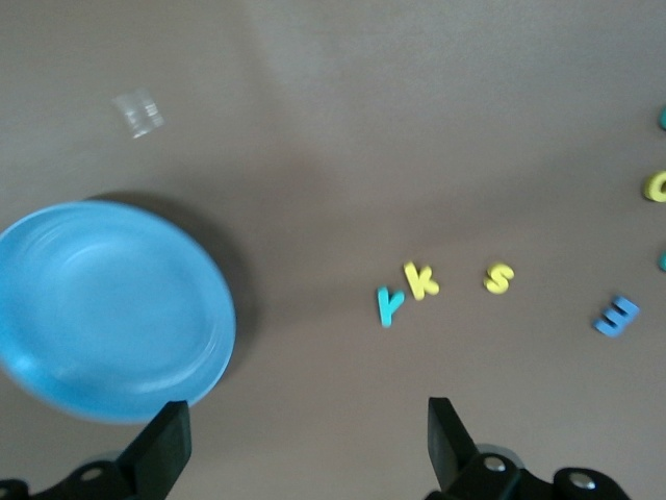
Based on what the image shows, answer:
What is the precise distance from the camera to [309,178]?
0.317 m

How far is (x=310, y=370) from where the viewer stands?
0.376 metres

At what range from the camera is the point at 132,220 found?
1.014 ft

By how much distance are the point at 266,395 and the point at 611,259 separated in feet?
1.102

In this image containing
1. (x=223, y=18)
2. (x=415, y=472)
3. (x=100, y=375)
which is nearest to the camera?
(x=223, y=18)

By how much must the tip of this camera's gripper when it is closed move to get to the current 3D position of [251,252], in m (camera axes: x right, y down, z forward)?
(-0.060, -0.064, 0.170)

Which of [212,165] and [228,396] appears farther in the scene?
[228,396]

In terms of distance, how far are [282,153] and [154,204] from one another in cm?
11.0

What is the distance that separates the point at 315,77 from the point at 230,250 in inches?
5.92

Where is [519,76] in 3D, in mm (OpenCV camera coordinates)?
(137, -133, 298)

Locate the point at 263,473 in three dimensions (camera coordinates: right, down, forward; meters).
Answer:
(-0.075, 0.227, 0.416)

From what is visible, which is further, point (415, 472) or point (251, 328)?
point (415, 472)

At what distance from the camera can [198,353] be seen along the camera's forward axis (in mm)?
357

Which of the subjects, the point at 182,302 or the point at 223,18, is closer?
the point at 223,18

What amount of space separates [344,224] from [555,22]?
0.694 feet

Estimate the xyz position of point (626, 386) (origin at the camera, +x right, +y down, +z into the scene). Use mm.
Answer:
(291, 132, 400)

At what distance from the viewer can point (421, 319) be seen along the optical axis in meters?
0.363

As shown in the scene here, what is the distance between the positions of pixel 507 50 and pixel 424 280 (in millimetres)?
186

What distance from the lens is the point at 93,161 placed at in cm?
30.5

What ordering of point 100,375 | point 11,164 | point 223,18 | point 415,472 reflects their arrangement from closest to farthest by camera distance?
point 223,18 → point 11,164 → point 100,375 → point 415,472

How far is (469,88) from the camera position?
0.983 ft

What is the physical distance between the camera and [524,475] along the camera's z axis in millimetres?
105

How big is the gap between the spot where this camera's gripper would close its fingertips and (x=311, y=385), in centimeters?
22.7

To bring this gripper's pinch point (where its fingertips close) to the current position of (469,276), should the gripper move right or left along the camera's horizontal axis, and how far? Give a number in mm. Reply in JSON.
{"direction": "right", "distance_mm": 127}

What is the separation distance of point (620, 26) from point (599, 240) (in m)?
0.164

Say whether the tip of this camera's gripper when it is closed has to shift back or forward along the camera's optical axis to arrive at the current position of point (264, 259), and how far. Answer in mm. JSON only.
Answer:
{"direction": "forward", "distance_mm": 173}

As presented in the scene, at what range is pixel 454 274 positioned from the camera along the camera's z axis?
0.350 meters
